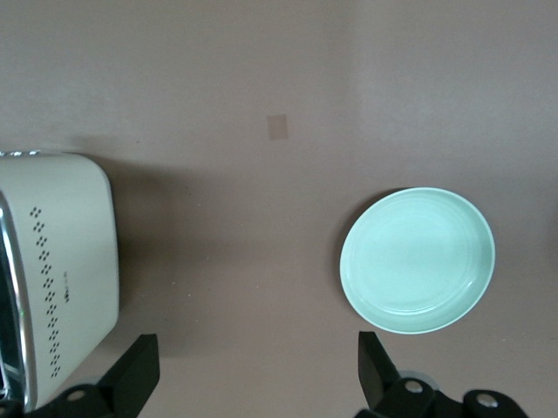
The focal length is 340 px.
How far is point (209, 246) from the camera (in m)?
0.451
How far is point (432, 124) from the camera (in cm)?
41.8
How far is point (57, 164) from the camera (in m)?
0.349
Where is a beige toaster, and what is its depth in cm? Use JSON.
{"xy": [61, 261], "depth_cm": 32.1}
